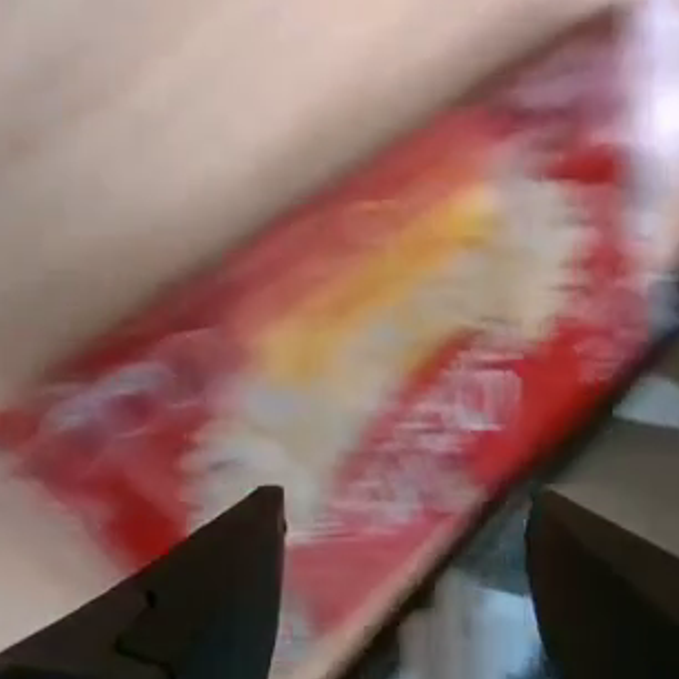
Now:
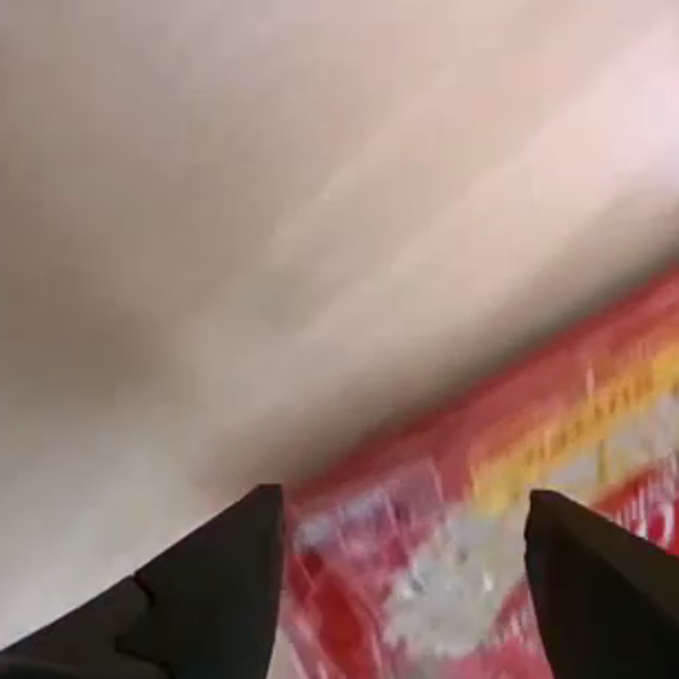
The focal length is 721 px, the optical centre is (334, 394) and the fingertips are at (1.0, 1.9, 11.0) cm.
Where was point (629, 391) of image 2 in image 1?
[415, 249]
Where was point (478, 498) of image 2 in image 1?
[266, 365]
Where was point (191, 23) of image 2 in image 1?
out of view
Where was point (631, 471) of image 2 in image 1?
[439, 334]
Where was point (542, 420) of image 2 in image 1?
[323, 281]
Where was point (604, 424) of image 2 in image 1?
[396, 285]
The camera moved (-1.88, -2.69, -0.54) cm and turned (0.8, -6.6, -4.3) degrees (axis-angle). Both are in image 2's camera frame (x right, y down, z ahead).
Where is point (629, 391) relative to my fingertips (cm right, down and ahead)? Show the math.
In image 1: (415, 249)
Lens distortion: small
Without the rotation = (415, 249) rotated by (-0.8, 6.6, 4.3) degrees = (511, 266)
Parallax in y = 266 - 391 = -125 px
Pixels from centre = 266 - 394 = -128 px
Depth = (focal length × move down - pixels from centre × move ahead) / parallax = (721 × (-2.69) - (-128) × (-0.54)) / (-125) = (-1939.49 - 69.12) / (-125) = -2008.61 / (-125) = 16.1 cm
Right of the camera = (x - centre x) × depth / focal length = (629 - 334) × 16.1 / 721 = 6.6 cm
Down from the camera = (y - centre y) × depth / focal length = (391 - 394) × 16.1 / 721 = -0.1 cm
From the fingertips = (right, down, depth) - fingertips = (6.6, -0.1, 16.1) - (1.0, 1.9, 11.0) = (5.6, -2.0, 5.1) cm
Would closing now pinch that exact spot? no
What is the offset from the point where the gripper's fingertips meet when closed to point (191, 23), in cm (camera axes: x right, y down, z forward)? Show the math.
In image 1: out of view, so can't triangulate
Depth by eye ≈ 9.4 cm
Right of the camera = (x - centre x) × depth / focal length = (191 - 334) × 9.4 / 721 = -1.9 cm
Down from the camera = (y - centre y) × depth / focal length = (23 - 394) × 9.4 / 721 = -4.8 cm
From the fingertips = (right, down, depth) - fingertips = (-1.9, -4.8, 9.4) - (1.0, 1.9, 11.0) = (-2.9, -6.7, -1.6) cm
Would closing now pinch that exact spot? no
